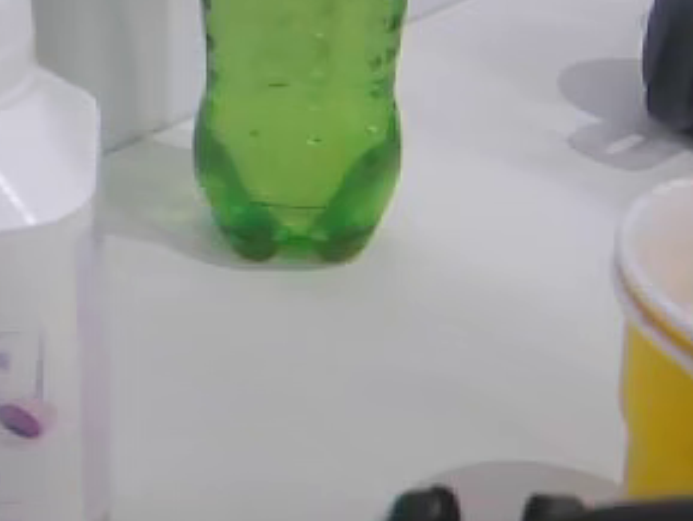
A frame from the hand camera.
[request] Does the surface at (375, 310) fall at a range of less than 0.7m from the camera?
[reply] yes
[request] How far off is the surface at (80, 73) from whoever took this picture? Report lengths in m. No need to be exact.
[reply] 0.38m
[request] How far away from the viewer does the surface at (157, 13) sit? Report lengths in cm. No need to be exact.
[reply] 40cm
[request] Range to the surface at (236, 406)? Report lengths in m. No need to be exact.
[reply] 0.29m
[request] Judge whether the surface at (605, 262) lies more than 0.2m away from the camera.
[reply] yes
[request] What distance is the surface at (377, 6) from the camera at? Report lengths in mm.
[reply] 315mm
